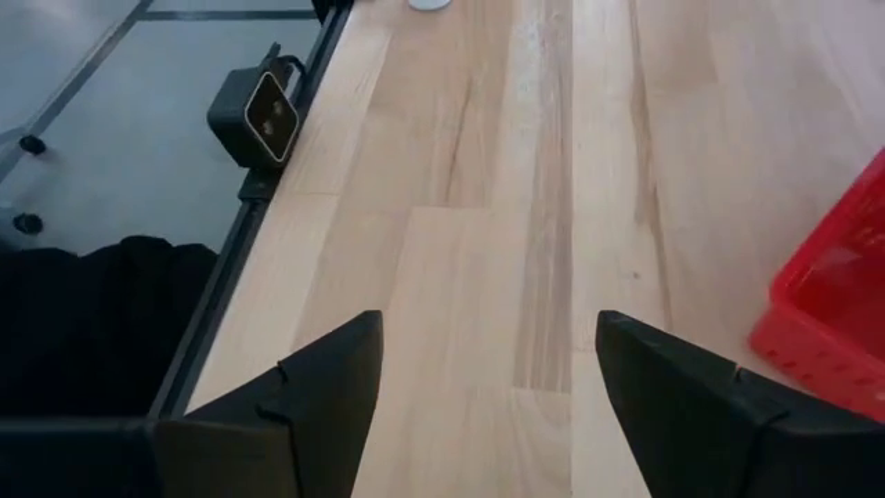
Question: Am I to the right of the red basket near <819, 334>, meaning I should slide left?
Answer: no

